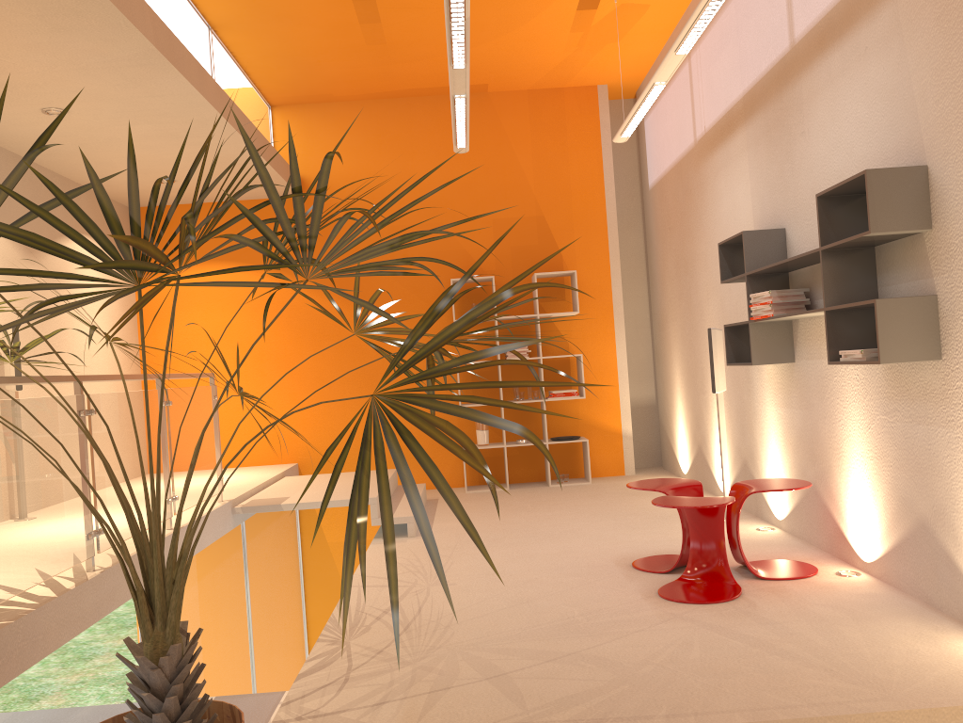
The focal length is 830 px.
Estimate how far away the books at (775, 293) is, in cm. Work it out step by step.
Opposite edges: (749, 294), (809, 291)
True span ≈ 33.4 cm
Span in pixels = √((809 − 749)² + (294 − 291)²) = 60 px
Distance = focal length × true span / span in pixels = 830 × 33.4 / 60 = 462.0 cm
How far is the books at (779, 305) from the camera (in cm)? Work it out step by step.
Opposite edges: (750, 305), (809, 303)
True span ≈ 33.2 cm
Span in pixels = √((809 − 750)² + (305 − 303)²) = 59 px
Distance = focal length × true span / span in pixels = 830 × 33.2 / 59 = 467.1 cm
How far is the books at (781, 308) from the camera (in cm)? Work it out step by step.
Opposite edges: (750, 309), (804, 305)
True span ≈ 30.4 cm
Span in pixels = √((804 − 750)² + (309 − 305)²) = 54 px
Distance = focal length × true span / span in pixels = 830 × 30.4 / 54 = 467.3 cm
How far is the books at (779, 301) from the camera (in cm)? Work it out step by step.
Opposite edges: (749, 304), (808, 298)
True span ≈ 32.9 cm
Span in pixels = √((808 − 749)² + (304 − 298)²) = 59 px
Distance = focal length × true span / span in pixels = 830 × 32.9 / 59 = 462.8 cm
